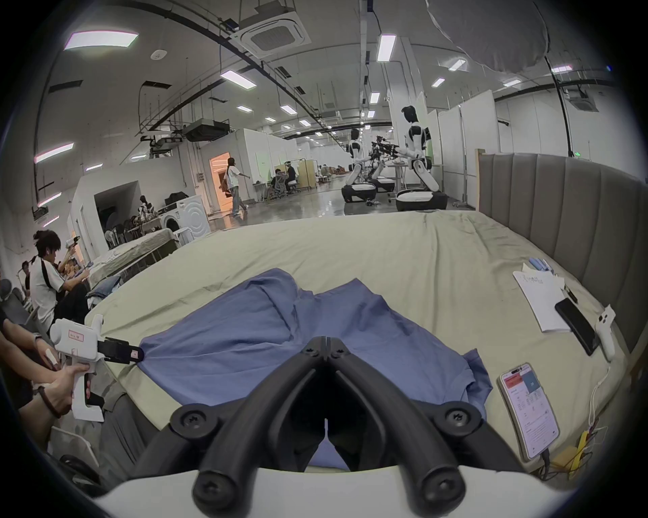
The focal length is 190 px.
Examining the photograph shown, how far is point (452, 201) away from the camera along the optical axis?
3.053 metres

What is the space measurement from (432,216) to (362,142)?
3816mm

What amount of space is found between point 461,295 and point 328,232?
0.620m

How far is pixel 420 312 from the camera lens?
0.335 metres

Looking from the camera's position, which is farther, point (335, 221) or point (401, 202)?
point (401, 202)

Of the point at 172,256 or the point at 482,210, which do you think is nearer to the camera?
the point at 482,210

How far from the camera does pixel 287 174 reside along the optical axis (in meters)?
6.987

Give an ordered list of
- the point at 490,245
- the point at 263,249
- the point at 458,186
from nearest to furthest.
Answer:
the point at 490,245 → the point at 263,249 → the point at 458,186

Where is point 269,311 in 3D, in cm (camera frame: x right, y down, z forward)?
(-11.8, 11.3, 39.5)

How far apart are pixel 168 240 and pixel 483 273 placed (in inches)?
103.84

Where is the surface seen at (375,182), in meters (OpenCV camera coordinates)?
(1.319, -1.971, 4.596)

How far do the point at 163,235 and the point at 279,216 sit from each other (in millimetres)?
2903

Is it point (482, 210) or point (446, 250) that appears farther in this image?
point (482, 210)

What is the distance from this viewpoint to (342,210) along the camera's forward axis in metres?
3.740

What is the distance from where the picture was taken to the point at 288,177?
7.207 m

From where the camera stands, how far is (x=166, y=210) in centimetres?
225.3

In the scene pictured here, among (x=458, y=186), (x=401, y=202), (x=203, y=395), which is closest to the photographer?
(x=203, y=395)

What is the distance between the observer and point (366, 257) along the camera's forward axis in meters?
0.581

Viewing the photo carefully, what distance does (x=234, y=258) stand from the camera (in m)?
0.734

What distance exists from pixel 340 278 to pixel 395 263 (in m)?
0.167

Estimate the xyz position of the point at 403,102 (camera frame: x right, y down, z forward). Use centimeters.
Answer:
(243.5, -483.4, 427.5)

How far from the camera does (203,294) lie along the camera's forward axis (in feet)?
1.636

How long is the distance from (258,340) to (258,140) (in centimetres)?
886.1
